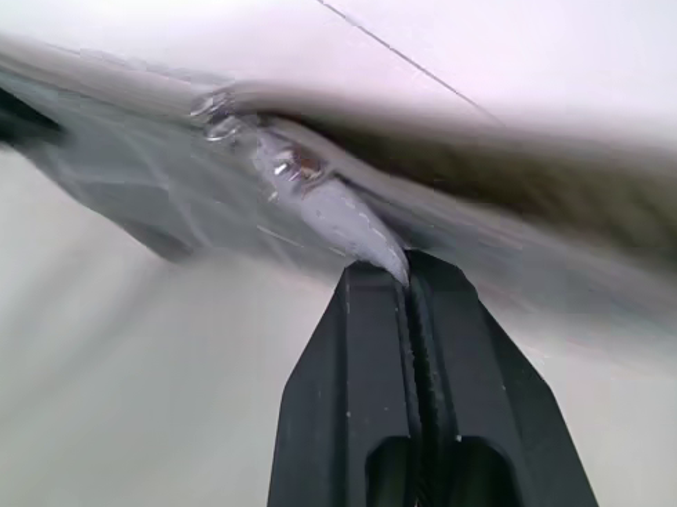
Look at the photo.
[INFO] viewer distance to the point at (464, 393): 63 mm
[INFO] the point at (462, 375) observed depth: 65 mm
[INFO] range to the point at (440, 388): 65 mm
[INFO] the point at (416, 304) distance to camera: 76 mm
